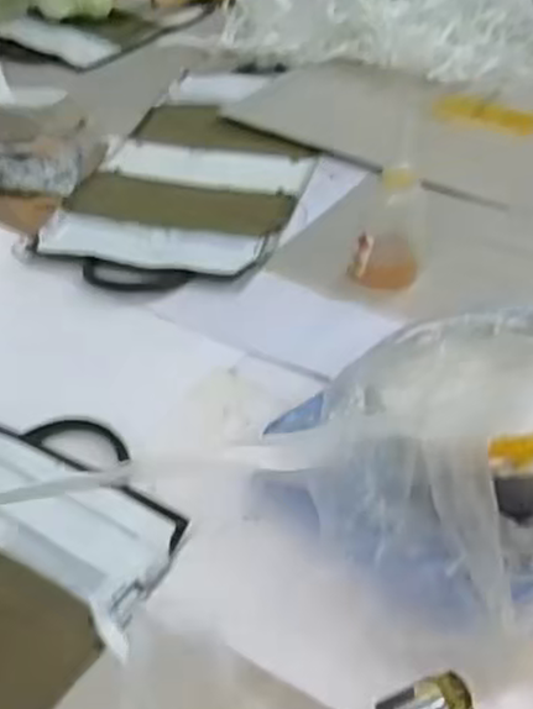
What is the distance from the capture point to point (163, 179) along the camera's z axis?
108.2cm

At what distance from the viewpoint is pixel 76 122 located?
115.5cm

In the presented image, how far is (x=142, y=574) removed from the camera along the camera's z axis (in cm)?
59.7

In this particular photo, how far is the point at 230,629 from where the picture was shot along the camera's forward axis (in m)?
0.57

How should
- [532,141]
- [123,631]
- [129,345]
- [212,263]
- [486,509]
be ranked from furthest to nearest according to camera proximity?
[532,141], [212,263], [129,345], [123,631], [486,509]

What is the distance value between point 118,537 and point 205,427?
142 millimetres

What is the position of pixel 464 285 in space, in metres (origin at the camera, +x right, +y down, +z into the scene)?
(0.209, -0.070, 0.997)

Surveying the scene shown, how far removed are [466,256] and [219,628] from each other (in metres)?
0.56

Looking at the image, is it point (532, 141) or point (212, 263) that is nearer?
point (212, 263)

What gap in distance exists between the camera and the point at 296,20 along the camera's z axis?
1.34 meters

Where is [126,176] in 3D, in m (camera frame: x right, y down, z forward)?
(-0.169, -0.212, 1.078)

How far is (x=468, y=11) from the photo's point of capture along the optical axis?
138.6 cm

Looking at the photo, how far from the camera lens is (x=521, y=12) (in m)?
1.44

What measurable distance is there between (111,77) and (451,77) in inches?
18.14

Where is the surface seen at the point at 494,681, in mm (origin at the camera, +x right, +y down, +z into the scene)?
(137, 199, 538)

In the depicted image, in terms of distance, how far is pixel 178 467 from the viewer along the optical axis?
691 millimetres

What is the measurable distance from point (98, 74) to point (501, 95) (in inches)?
22.12

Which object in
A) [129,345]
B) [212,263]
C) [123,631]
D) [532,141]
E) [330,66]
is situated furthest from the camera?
[330,66]

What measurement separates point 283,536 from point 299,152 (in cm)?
63.5

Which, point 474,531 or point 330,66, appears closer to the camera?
point 474,531

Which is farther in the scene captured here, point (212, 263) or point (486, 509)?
point (212, 263)

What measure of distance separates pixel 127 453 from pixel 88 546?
4.09 inches

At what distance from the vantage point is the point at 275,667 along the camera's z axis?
55.9cm
